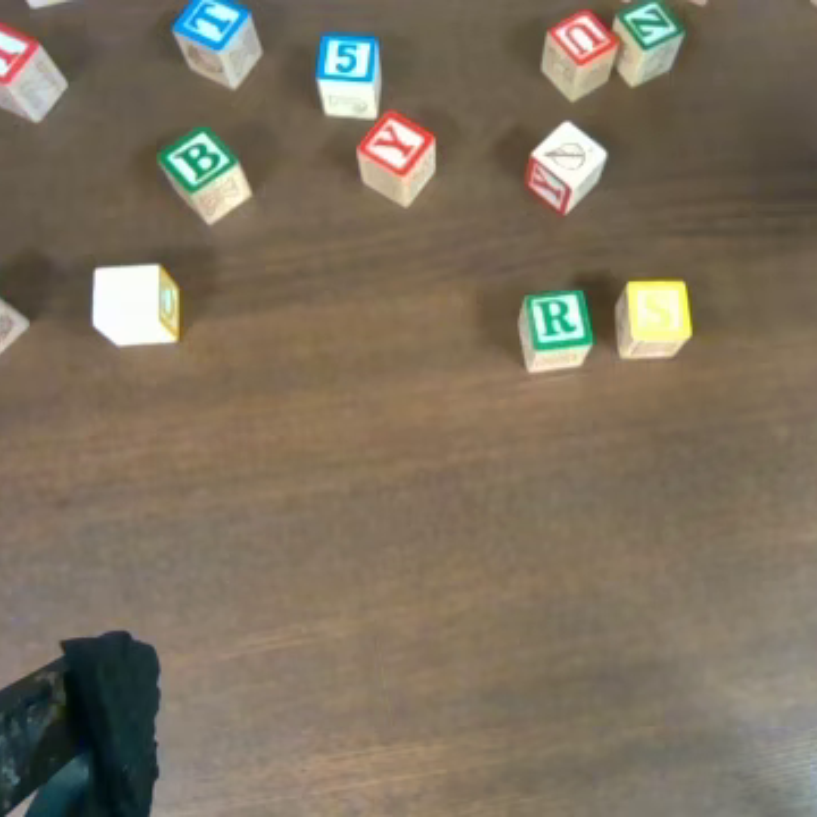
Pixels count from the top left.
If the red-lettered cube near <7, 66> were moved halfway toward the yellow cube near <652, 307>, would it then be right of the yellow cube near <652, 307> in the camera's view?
no

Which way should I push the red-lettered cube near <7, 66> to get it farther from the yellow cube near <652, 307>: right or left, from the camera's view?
left

